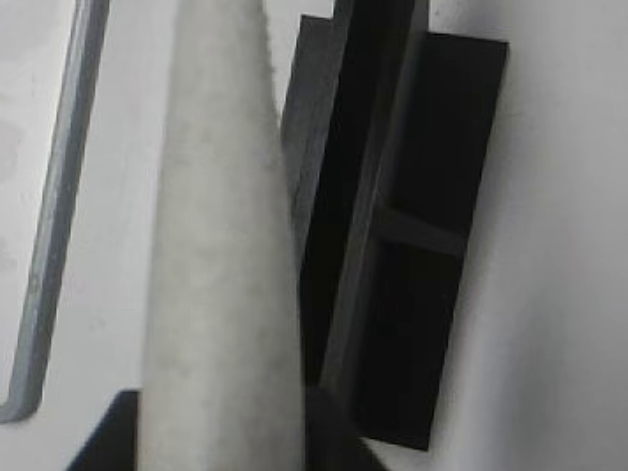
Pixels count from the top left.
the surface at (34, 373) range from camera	353 mm
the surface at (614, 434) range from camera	331 mm
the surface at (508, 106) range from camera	339 mm
